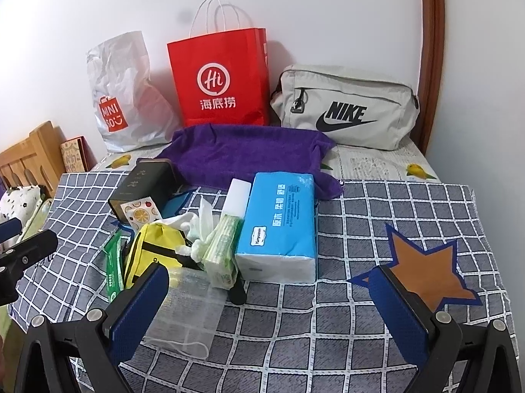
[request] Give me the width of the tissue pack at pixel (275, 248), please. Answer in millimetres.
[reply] 85 millimetres, roughly.
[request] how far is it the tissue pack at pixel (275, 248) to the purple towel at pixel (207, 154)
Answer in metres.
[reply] About 0.347 metres, straight-line.
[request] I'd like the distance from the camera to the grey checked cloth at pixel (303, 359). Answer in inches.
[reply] The camera is 7.3 inches from the grey checked cloth at pixel (303, 359).
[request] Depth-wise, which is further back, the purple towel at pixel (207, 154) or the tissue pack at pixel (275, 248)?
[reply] The purple towel is further.
